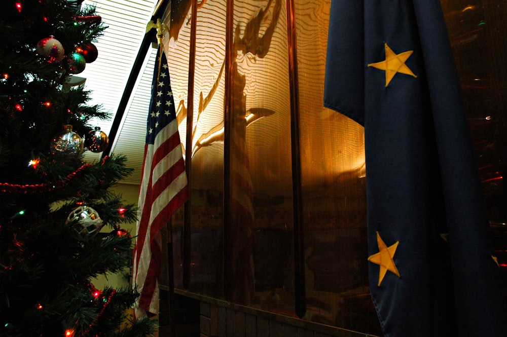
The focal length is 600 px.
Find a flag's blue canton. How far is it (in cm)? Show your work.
Location: (160, 101)
Edges: (153, 143), (164, 52)
Span in the image = √((164 − 153)² + (143 − 52)²) = 92 px
Physical span ≈ 48.0 cm
Distance from the camera = focal length × physical span ÷ span in the image = 600 × 48.0 ÷ 92 = 313.0 cm
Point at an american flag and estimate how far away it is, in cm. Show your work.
Location: (157, 188)
Edges: (147, 315), (161, 48)
Span in the image = √((161 − 147)² + (315 − 48)²) = 267 px
Physical span ≈ 132.3 cm
Distance from the camera = focal length × physical span ÷ span in the image = 600 × 132.3 ÷ 267 = 297.3 cm
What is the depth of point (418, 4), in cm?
164.7
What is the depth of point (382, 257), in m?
1.629
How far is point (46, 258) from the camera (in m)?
1.870
